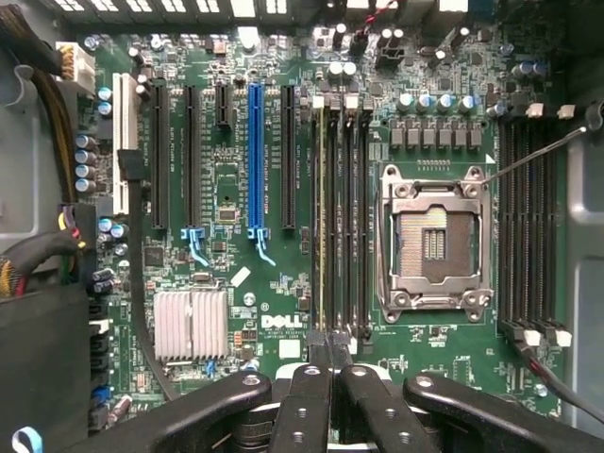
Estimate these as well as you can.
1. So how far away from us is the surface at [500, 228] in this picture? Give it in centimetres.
In this image, the depth of the surface at [500, 228] is roughly 24.6 centimeters.
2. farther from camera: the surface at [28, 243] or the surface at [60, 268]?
Comparing how far the surface at [28, 243] and the surface at [60, 268] are from the camera, the farther is the surface at [60, 268].
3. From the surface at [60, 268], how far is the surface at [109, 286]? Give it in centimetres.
A string stretched from the surface at [60, 268] to the surface at [109, 286] would measure 3.8 centimeters.
